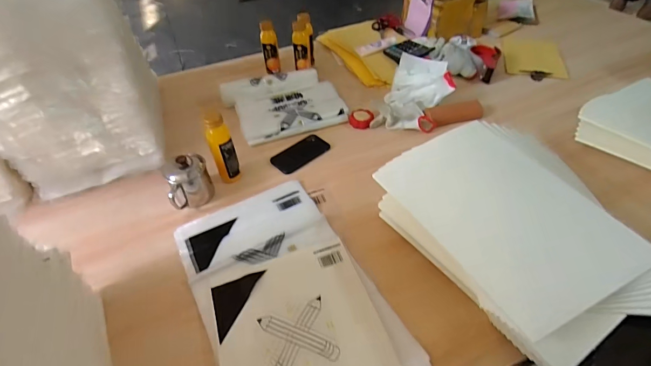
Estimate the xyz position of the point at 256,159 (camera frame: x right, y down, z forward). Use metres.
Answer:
(-0.171, -0.058, 0.850)

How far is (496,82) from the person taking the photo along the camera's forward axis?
40.36 inches

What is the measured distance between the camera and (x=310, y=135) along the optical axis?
2.956 ft

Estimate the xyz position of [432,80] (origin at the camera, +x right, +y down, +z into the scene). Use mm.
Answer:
(287, -276, 927)

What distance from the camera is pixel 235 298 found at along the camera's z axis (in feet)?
1.963

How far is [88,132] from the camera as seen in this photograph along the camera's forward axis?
0.713 metres

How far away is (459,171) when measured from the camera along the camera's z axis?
639 mm

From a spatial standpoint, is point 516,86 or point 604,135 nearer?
point 604,135

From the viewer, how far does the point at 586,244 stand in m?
0.535

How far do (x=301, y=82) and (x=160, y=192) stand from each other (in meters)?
0.495

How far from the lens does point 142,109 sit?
2.423ft

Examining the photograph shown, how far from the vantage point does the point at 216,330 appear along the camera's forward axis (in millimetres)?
566

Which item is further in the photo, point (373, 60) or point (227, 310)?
point (373, 60)

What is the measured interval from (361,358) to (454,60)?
87.8 centimetres

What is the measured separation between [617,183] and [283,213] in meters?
0.737

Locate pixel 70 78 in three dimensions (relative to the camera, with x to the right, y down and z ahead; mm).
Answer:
(-467, -191, 625)

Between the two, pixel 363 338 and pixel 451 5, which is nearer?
pixel 363 338

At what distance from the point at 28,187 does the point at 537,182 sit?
1027 mm

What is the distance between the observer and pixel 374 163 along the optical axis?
0.820 meters

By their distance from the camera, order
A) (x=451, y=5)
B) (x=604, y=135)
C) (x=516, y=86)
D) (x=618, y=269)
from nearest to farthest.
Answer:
(x=618, y=269), (x=604, y=135), (x=516, y=86), (x=451, y=5)

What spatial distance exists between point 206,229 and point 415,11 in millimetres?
1025

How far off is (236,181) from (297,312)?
372 millimetres

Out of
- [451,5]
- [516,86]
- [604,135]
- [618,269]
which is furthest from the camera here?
[451,5]
